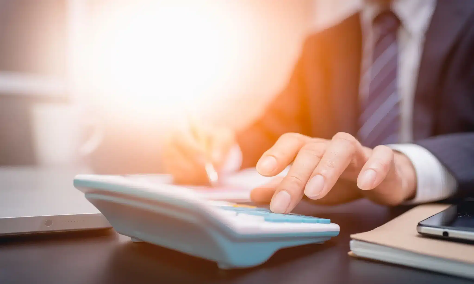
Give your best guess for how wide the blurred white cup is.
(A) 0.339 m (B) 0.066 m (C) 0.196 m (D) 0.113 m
(D) 0.113 m

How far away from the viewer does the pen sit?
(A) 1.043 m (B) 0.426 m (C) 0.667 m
(C) 0.667 m

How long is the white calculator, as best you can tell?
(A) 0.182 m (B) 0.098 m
(A) 0.182 m

